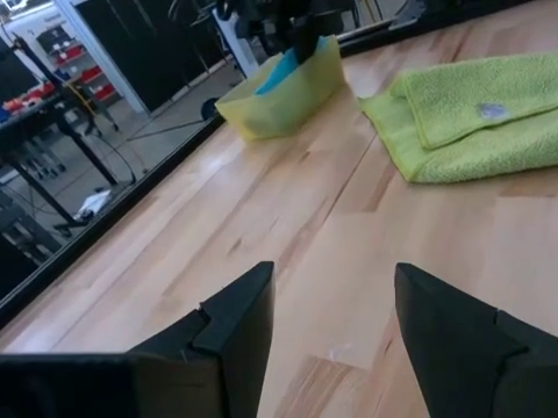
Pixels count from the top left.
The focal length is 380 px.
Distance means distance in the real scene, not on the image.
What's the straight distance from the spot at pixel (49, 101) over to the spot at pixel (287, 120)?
119.5 inches
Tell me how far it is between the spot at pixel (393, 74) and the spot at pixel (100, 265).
18.0 inches
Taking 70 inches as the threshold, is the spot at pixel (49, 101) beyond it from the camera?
yes
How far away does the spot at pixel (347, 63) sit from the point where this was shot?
25.8 inches
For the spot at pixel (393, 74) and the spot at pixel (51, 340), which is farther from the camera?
the spot at pixel (393, 74)
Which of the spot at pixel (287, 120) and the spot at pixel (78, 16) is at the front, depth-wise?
the spot at pixel (287, 120)
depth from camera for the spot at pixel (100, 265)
18.6 inches
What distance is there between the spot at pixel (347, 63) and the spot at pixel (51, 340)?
23.1 inches
